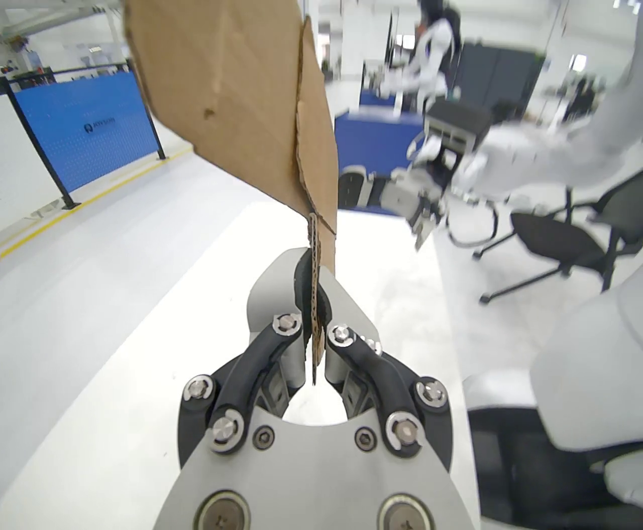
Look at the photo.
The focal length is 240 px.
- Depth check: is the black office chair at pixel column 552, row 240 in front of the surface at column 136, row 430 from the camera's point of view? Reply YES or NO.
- NO
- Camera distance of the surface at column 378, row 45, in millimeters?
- 4993 mm
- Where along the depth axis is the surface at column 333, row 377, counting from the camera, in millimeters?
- 90 mm
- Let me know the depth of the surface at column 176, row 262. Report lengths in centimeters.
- 173.8 cm
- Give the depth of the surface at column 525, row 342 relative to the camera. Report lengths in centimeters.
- 118.4 cm
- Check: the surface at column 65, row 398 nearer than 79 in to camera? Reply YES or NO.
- YES
